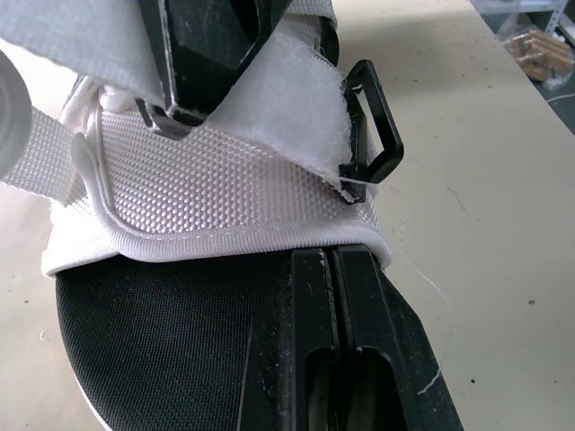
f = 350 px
Query: Measure point (451, 131) to the white hook-and-loop strap at (278, 99), straight line. Report lengths in mm.
Result: 121
Query: The white hook-and-loop strap at (278, 99) — depth (mm)?
Result: 70
Query: Checking: how far is point (451, 131) from my camera right now (mm)?
Result: 162
Query: Which of point (125, 275) or point (407, 16) is the shorter distance from the camera?
Result: point (125, 275)
Query: Which is at less depth: point (117, 417) or point (533, 118)?
Result: point (117, 417)
